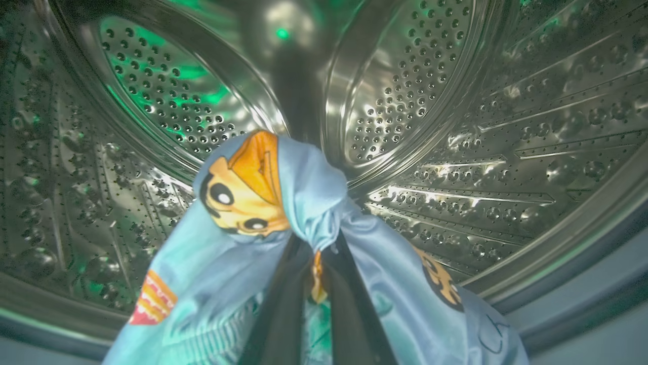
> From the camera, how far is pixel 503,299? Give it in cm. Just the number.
14.9
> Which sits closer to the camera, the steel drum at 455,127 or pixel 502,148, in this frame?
pixel 502,148
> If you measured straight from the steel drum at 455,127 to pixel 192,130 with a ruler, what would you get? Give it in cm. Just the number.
38.3
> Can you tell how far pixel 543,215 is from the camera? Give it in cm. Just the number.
22.3
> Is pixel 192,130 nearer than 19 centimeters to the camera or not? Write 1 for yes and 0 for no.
0
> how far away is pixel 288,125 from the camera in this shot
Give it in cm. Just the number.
35.0
